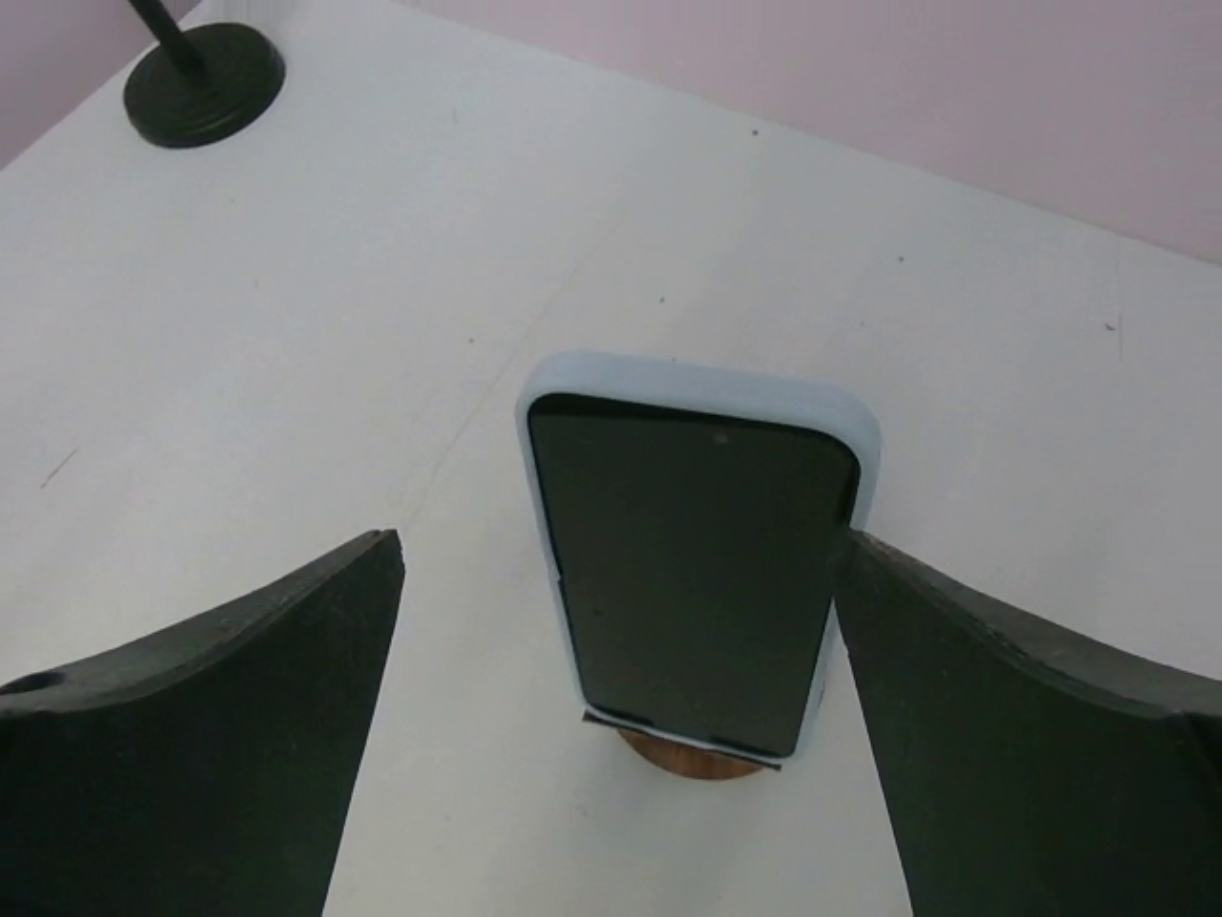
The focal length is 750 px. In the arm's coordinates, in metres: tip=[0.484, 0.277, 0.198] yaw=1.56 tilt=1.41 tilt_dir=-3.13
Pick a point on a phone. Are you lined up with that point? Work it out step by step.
Phone: at (701, 491)
Spot straight below the gripper: (650, 649)
Error right in the picture ≈ 0.018 m
Error up in the picture ≈ 0.017 m
Picture right, in the arm's axes = (cos(yaw), sin(yaw)) = (cos(1.56), sin(1.56)) = (0.011, 1.000)
Picture up, in the arm's axes = (-sin(yaw), cos(yaw)) = (-1.000, 0.011)
Move = error right × picture right + error up × picture up = 0.018 × (0.011, 1.000) + 0.017 × (-1.000, 0.011) = (-0.017, 0.018) m
Target = tip + move = (0.484, 0.277) + (-0.017, 0.018) = (0.467, 0.295) m
Length of the move = √((-0.017)² + 0.018²) = 0.025 m
Lined up (within 0.02 m)? 0.025 ≥ 0.02, so no
